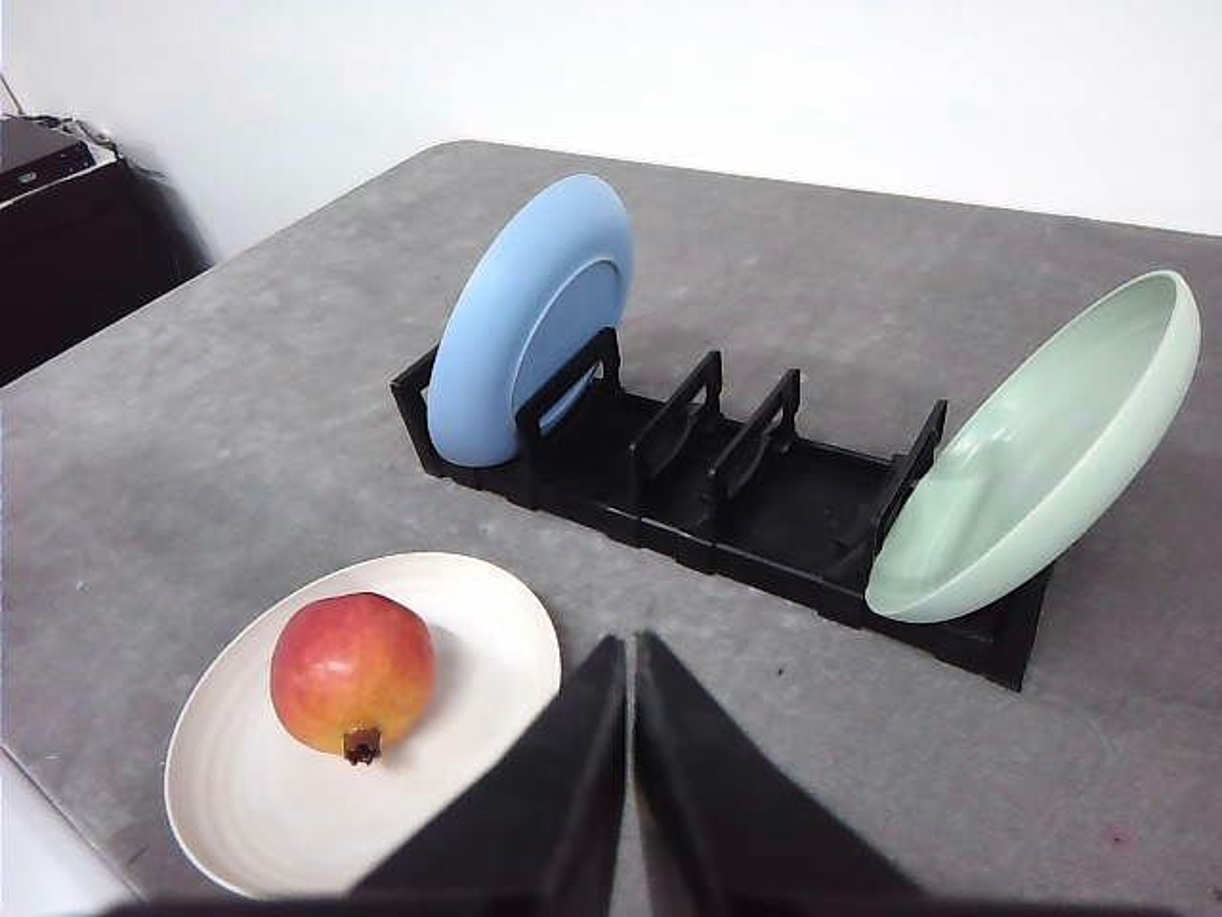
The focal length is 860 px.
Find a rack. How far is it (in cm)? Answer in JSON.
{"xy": [757, 505], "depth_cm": 53.0}
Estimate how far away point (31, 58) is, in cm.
165.7
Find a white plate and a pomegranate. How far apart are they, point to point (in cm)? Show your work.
White plate: at (273, 816), depth ≈ 42.2 cm
Pomegranate: at (354, 654), depth ≈ 41.6 cm
Gap across the image ≈ 8.9 cm
Depth gap = 42.2 − 41.6 = 0.6 cm
Straight-line distance = √(gap across the image² + depth gap²) = √(8.9² + 0.6²) = 8.9 cm
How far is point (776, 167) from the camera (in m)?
0.884
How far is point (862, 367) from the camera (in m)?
0.630
